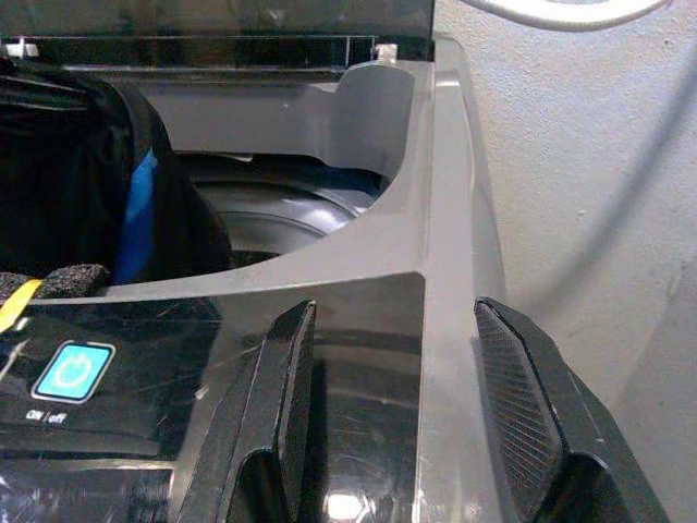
### Work out how far pixel (219,80) is from the camera's viewpoint. Measure in metres. No need to be exact.
Around 0.38 m.

### Okay, pixel (332,90) versus pixel (473,186): which one's closer to the camera?
The nearer one is pixel (473,186).

### Estimate how far from the lens pixel (449,315) is. Measure in metres. No need to be exact.
Looks like 0.12 m.

### How far is pixel (219,80) to pixel (332,90), in metres? No need to be exact.
Around 0.10 m, point to point.

### If I'm looking through this camera, how far away is pixel (253,203), in metres? No need to be exact.
That's 0.47 m.

### Depth to pixel (171,318), please. Measure in metres. No need to be exact.
Close to 0.13 m.

### If I drew a straight line from pixel (253,203) to pixel (449,315), how long would it be, in metres? No need to be exact.
Around 0.38 m, point to point.

### Measure the straight-line distance from pixel (300,51) to pixel (171,318). Measure in metres. No need to be exact.
Roughly 0.30 m.

